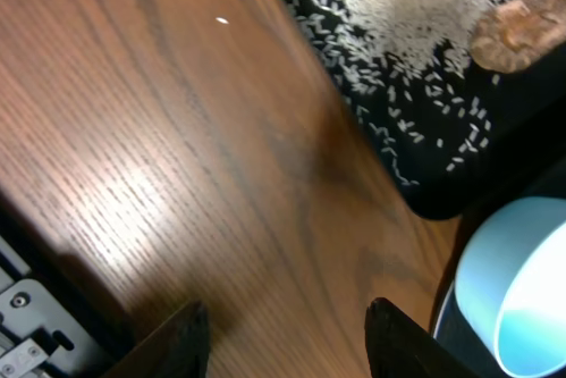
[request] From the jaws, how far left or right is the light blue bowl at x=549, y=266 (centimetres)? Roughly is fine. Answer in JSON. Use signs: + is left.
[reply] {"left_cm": -19}
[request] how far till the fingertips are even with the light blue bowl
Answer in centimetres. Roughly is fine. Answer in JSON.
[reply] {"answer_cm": 14}
